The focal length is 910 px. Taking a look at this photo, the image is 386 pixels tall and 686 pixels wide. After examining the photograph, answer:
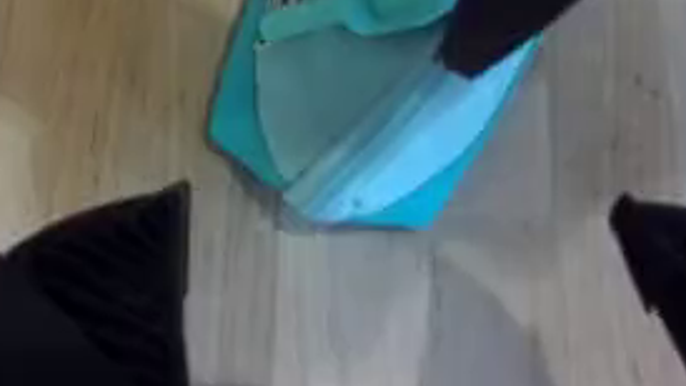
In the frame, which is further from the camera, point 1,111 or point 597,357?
point 597,357

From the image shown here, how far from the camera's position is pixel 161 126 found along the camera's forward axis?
0.285m

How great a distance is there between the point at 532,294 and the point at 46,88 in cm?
16.7

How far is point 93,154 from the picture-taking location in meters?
0.275

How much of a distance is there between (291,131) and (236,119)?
0.033 metres

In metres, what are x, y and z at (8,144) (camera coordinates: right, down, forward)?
(-0.102, -0.015, 0.268)

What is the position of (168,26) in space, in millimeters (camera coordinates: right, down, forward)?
(-57, -55, 296)

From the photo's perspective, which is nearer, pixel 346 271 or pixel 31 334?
pixel 31 334

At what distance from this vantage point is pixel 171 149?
283mm

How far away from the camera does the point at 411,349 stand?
0.287m

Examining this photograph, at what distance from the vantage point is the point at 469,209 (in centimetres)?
30.7

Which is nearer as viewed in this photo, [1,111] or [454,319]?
[1,111]

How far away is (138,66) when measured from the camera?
28.8 cm

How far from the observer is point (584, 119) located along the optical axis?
0.330 metres

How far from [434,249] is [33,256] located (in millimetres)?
164

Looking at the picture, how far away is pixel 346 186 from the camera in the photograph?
24.9 cm

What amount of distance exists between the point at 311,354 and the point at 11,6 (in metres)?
0.146

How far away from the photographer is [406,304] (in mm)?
291

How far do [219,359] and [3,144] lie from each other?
0.093 m

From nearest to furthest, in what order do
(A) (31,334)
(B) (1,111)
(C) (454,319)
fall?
(A) (31,334) → (B) (1,111) → (C) (454,319)

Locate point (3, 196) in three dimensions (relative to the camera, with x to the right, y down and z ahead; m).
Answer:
(-0.102, 0.001, 0.263)

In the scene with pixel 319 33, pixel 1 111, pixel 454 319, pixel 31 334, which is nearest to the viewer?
pixel 31 334

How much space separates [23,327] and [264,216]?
14.7cm
